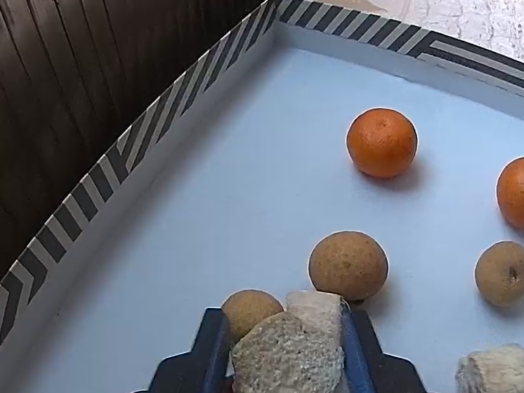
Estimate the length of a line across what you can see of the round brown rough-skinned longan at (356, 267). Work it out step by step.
Physical span: about 2.8 cm
Endpoints: (312, 252), (386, 278)
Span in pixels = sqrt((386 - 312)^2 + (278 - 252)^2) = 78 px
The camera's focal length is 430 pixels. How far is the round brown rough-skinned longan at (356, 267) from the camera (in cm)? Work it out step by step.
Depth = focal length * physical span / span in pixels = 430 * 2.8 / 78 = 15.4 cm
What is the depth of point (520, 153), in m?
0.207
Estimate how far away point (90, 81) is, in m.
0.300
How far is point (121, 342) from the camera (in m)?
0.153
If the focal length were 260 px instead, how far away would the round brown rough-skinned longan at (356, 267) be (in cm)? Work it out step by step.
Depth = focal length * physical span / span in pixels = 260 * 2.8 / 78 = 9.3 cm
